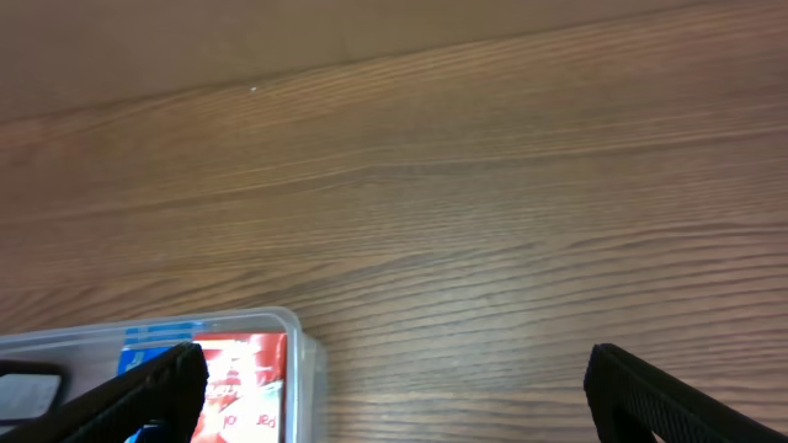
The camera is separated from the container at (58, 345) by 319 mm.
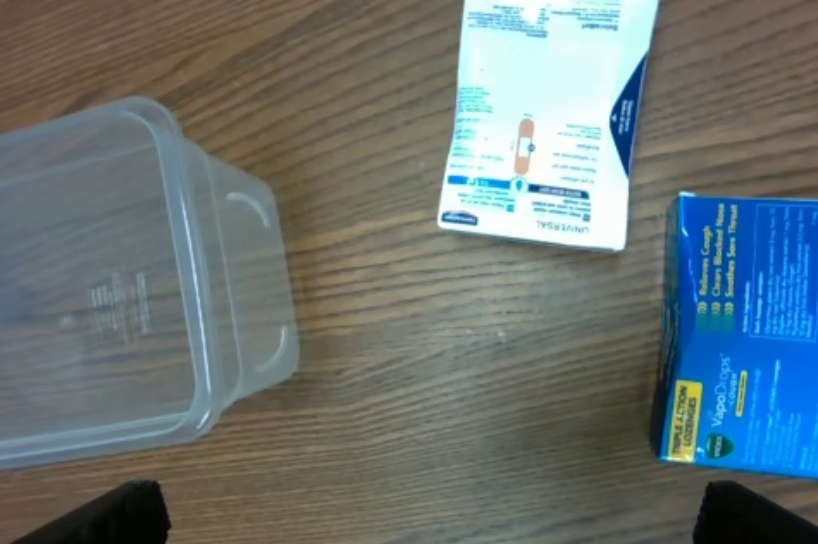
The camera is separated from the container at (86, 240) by 335 mm.
